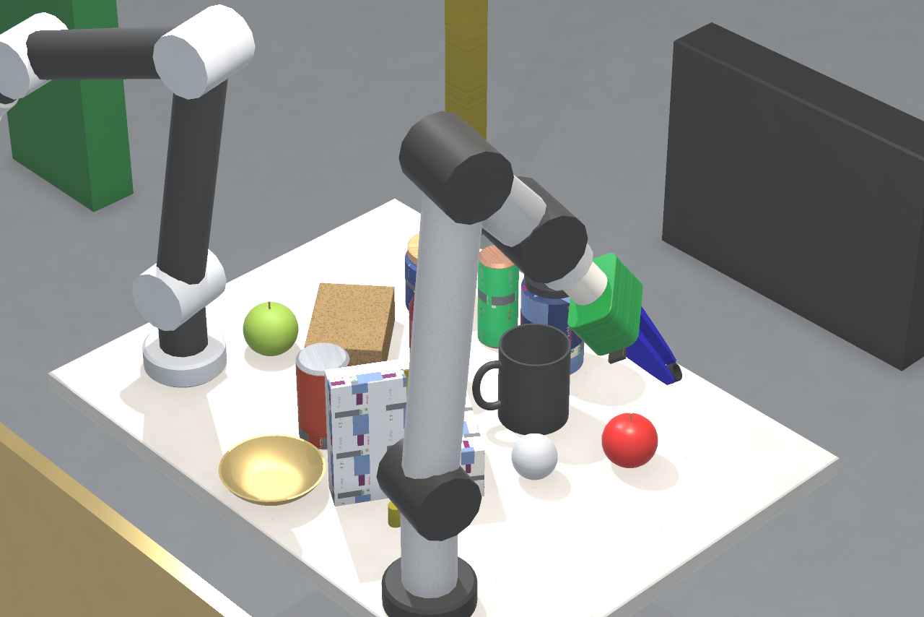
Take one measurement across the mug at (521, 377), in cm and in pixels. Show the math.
True size ≈ 13.7 cm
Opposite edges: (519, 433), (523, 324)
Size in the image = √((523 - 519)² + (433 - 324)²) = 109 px
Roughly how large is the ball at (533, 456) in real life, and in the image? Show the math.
True size ≈ 5.5 cm
Opposite edges: (515, 469), (553, 444)
Size in the image = √((553 - 515)² + (469 - 444)²) = 45 px
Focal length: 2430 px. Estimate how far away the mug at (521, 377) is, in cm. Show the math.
Distance from the camera = focal length × true size / size in the image = 2430 × 13.7 / 109 = 305.4 cm
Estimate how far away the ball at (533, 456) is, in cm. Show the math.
Distance from the camera = focal length × true size / size in the image = 2430 × 5.5 / 45 = 297.0 cm
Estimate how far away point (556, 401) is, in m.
3.017
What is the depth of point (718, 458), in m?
3.001
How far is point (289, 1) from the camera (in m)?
5.257
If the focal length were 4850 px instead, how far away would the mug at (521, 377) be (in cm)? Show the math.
Distance from the camera = focal length × true size / size in the image = 4850 × 13.7 / 109 = 609.6 cm
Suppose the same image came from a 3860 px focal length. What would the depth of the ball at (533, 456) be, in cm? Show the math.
Distance from the camera = focal length × true size / size in the image = 3860 × 5.5 / 45 = 471.8 cm
